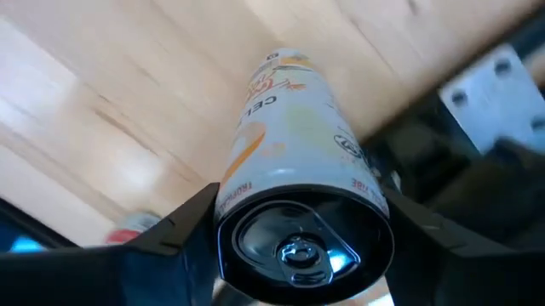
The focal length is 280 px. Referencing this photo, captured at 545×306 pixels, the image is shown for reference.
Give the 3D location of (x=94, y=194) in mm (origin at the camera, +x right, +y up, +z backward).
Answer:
(-186, -43, -291)

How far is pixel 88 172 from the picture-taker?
0.278 metres

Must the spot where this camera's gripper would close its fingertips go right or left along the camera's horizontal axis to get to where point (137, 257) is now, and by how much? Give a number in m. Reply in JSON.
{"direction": "left", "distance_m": 0.032}

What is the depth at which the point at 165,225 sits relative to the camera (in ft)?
0.229

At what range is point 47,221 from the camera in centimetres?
31.5

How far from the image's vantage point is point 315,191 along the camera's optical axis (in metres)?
0.073

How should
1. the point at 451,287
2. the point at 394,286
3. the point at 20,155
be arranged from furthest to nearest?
1. the point at 20,155
2. the point at 394,286
3. the point at 451,287

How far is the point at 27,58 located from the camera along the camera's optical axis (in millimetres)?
231

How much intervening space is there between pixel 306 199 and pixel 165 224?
37 millimetres

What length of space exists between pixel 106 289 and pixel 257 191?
1.65 inches

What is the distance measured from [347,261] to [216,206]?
4.3cm

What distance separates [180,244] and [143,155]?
22.7cm

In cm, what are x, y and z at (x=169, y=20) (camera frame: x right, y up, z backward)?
(-7.7, 10.1, -20.9)

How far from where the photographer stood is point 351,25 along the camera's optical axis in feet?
0.659

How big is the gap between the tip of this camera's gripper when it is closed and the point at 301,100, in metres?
0.040

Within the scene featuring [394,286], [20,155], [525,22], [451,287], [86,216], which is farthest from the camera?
[86,216]

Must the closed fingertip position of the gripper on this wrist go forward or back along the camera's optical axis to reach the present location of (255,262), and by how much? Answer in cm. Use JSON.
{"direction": "back", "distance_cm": 2.5}

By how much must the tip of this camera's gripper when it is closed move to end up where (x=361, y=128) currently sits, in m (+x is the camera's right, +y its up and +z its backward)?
(0.066, 0.040, -0.126)

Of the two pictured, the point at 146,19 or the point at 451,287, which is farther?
the point at 146,19

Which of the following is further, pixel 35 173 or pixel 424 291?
pixel 35 173

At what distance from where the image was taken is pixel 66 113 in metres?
0.251

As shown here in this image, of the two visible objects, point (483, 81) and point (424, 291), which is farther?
point (483, 81)

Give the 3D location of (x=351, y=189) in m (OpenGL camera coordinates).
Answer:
(0.021, -0.009, -0.073)

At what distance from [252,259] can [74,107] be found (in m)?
0.248

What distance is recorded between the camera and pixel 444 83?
8.31 inches

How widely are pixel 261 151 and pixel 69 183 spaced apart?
0.290m

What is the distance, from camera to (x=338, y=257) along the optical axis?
8.4 centimetres
